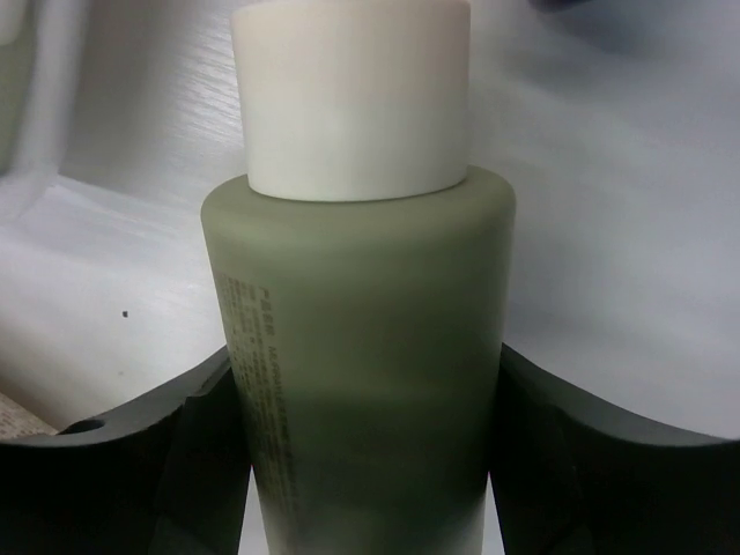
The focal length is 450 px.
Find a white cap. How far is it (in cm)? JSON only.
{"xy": [353, 97], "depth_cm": 6.8}
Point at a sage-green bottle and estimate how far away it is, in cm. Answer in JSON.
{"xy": [364, 348], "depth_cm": 7.6}
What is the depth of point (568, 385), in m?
0.096
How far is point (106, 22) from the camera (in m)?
0.117
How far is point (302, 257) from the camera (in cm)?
7.0
